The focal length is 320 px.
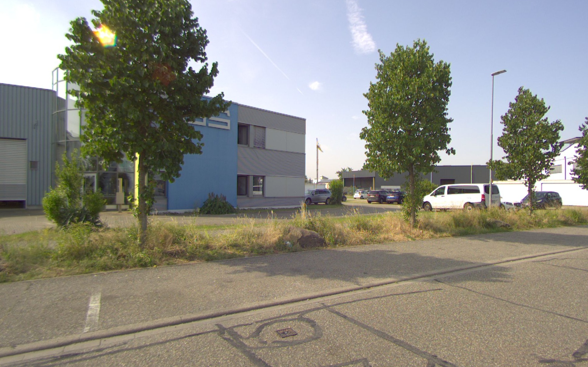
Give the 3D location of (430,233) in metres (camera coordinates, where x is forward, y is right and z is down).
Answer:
(9.94, 4.25, 1.50)

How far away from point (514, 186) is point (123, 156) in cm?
4965

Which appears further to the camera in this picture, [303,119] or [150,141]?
[303,119]

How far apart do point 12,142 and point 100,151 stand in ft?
68.8

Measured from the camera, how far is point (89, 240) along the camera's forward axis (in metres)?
6.59

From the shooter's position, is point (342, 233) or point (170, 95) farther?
point (342, 233)

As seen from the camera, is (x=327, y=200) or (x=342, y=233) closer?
(x=342, y=233)

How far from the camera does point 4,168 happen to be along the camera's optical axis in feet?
70.2

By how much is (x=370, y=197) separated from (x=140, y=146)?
34.0m

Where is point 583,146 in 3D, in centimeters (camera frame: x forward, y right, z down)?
(1855, 1696, -207)

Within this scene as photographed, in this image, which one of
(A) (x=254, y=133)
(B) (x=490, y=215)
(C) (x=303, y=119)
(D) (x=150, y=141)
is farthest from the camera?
(C) (x=303, y=119)

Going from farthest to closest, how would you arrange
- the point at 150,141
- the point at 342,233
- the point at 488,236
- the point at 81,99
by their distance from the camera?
the point at 488,236
the point at 342,233
the point at 81,99
the point at 150,141

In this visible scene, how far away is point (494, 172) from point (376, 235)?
954cm

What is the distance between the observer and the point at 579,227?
12.6 meters

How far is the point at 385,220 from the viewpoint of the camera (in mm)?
10899

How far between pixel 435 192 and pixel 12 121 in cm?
2862

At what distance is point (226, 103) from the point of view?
280 inches

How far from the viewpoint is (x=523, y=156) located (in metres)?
14.1

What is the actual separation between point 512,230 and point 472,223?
4.28 ft

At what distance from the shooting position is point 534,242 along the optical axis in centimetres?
894

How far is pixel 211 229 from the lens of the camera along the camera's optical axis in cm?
1010

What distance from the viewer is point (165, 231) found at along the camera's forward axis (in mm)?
7158

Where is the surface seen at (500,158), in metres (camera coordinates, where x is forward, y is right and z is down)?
(15.05, 9.76, -1.14)
